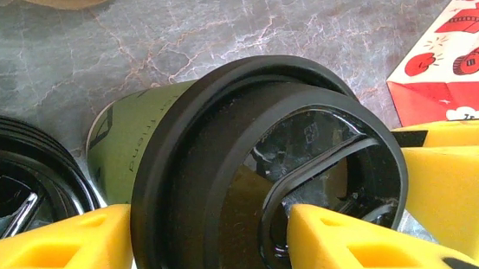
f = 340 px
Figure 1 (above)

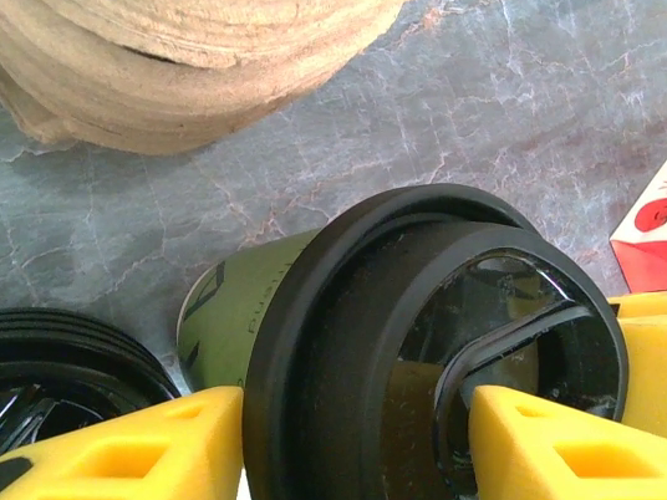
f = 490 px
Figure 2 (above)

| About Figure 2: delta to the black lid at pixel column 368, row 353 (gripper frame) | right 2 millimeters, then up 20 millimeters, then back 7 millimeters |
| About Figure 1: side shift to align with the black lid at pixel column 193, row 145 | left 5 millimeters |
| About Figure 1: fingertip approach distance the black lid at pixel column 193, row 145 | 5 millimeters |
